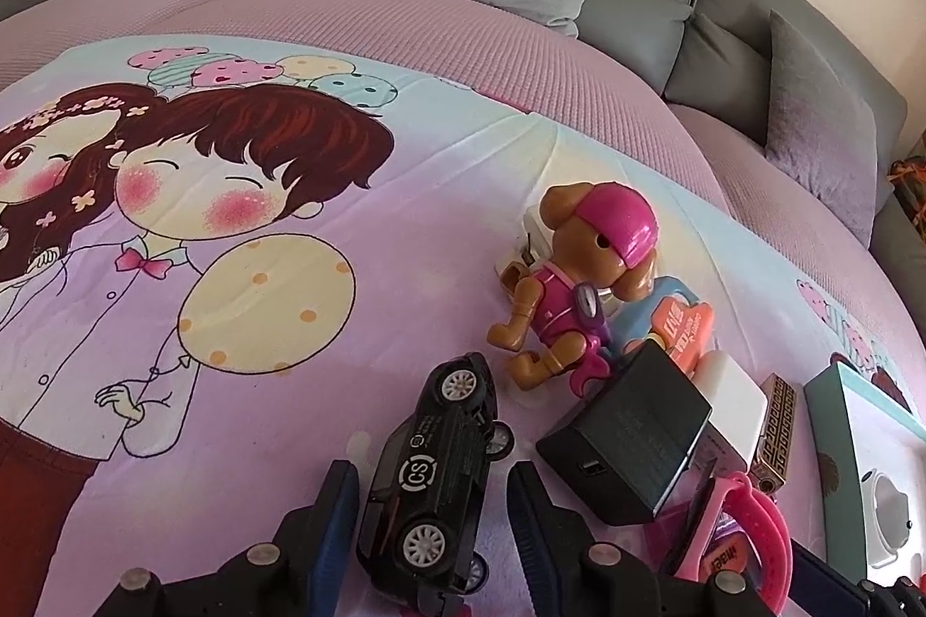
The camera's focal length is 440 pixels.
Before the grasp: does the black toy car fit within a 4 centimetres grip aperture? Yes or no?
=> yes
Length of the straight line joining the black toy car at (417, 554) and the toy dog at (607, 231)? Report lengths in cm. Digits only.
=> 11.0
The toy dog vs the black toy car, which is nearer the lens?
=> black toy car
